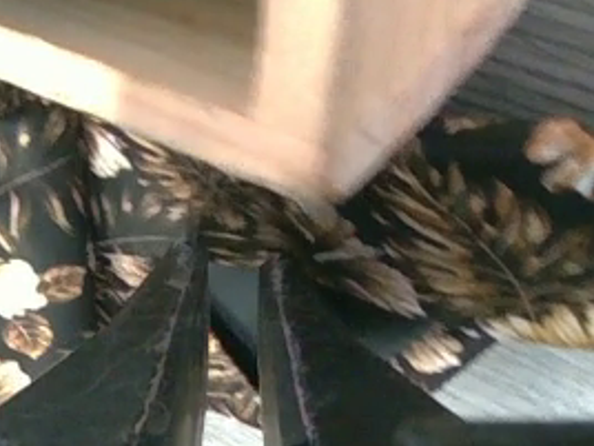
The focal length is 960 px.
The point at (552,218) vs the point at (34,56): is the first one farther from the camera? Yep.
How far back from the lens is the point at (173,378)? Use a full sentence. Relative to the camera, the point at (173,378) sits at a depth of 10 cm.
In this picture, how far from the camera is the point at (65,225)? Use a full sentence. The point at (65,225) has a depth from the camera of 15 cm.
Along the viewing direction, how far away is the point at (391,438)? Use a full sentence. From where the picture was taken, the point at (391,438) is about 8 cm away.
Now determine: the point at (32,67) or the point at (484,191), which is farther from the camera? Use a full sentence. Between the point at (32,67) and the point at (484,191), the more distant from the lens is the point at (484,191).
How far apart are the point at (391,438) and the point at (552,218) in real space, point to point? Use a full sentence. The segment joining the point at (391,438) and the point at (552,218) has a length of 4 cm.
What is the direct line distance between the point at (484,191) and the point at (34,56)? Reply in plain English. Straight-line distance, the point at (484,191) to the point at (34,56): 5 cm.
